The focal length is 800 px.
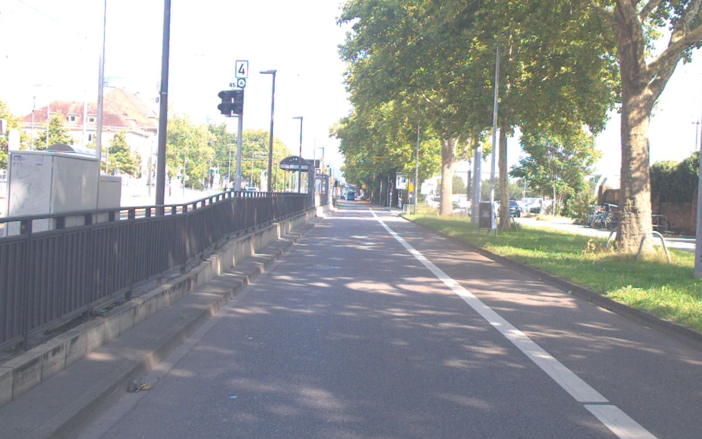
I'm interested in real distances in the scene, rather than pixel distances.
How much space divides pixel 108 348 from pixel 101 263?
0.80m

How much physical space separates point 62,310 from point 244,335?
255cm

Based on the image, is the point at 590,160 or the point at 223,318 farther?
the point at 590,160

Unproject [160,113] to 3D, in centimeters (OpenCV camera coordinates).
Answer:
(-251, -133, 1060)

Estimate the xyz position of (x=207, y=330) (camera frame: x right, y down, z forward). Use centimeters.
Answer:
(-163, 119, 916)

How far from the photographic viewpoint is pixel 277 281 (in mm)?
14343

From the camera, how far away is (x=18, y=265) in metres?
5.64

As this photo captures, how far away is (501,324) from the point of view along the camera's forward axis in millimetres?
9659

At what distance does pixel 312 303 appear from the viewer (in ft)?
37.4

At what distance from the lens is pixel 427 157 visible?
78.6 metres

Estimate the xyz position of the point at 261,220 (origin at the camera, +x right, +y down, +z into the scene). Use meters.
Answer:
(-2.41, 0.03, 21.58)

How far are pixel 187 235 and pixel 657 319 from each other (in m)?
6.42

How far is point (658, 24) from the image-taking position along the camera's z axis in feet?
108

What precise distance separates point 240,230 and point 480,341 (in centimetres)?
956

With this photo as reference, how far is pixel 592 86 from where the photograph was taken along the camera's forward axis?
31.1 metres

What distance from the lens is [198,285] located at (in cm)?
1182

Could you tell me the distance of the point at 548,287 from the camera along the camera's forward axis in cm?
1372

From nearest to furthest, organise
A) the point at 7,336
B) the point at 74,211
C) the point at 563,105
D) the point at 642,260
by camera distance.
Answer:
the point at 7,336, the point at 74,211, the point at 642,260, the point at 563,105

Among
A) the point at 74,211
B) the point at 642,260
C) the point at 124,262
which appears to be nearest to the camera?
the point at 74,211

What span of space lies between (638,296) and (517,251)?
8.04 metres

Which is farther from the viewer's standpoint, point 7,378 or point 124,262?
point 124,262

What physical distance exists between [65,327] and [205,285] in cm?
546

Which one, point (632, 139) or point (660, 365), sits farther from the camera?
point (632, 139)
